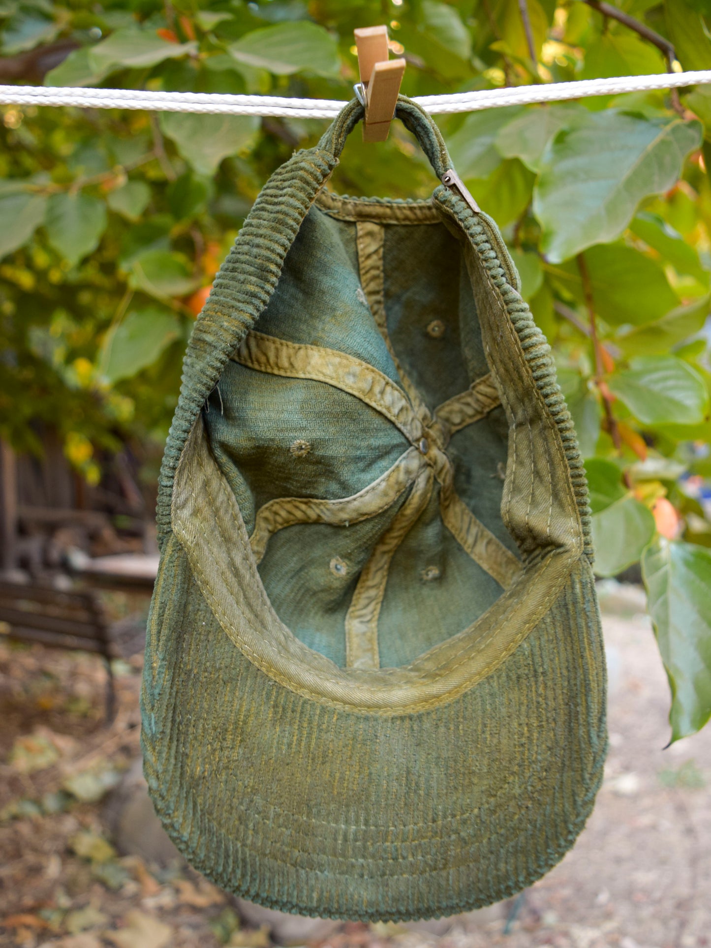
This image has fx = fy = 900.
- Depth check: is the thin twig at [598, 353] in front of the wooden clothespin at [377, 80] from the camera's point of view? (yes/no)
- no
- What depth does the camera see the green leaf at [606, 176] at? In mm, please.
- 404mm
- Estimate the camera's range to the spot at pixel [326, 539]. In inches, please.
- 15.3in
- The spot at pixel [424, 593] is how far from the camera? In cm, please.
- 40.7cm
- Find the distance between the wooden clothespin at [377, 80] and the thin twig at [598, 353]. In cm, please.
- 21.0cm
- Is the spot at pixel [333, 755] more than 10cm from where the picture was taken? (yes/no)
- yes
